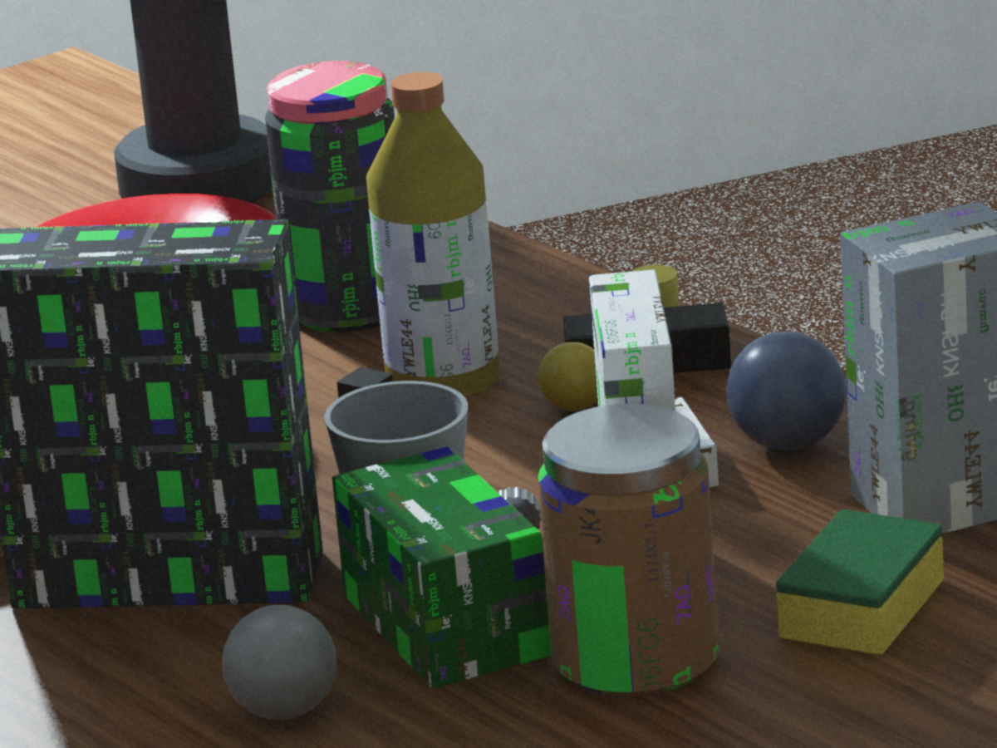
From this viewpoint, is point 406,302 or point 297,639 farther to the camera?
point 406,302

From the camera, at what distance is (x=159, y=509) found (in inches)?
80.05

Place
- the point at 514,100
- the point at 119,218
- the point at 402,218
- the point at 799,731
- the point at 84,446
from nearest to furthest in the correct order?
the point at 799,731 → the point at 84,446 → the point at 402,218 → the point at 119,218 → the point at 514,100

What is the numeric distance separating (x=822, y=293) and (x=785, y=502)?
2.540 metres

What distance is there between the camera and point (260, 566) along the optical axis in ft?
6.697

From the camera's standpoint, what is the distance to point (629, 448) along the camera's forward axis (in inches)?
74.65

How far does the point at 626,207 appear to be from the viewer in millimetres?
4936

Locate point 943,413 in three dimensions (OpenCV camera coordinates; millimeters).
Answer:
(234, 21, 2036)

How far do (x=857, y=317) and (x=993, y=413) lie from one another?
0.289 feet

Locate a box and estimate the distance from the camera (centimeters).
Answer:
(154, 417), 201.1 centimeters

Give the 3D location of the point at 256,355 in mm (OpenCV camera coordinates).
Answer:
(-124, -10, 1990)

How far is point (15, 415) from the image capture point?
79.47 inches

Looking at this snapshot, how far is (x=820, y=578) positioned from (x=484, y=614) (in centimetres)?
17.1

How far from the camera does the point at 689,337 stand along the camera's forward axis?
7.444ft

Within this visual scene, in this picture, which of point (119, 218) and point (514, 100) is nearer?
point (119, 218)

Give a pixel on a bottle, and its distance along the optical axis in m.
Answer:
[432, 246], 2.230 m

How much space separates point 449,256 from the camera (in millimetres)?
2234

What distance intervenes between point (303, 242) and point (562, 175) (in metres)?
2.574

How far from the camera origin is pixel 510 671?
1.963 meters
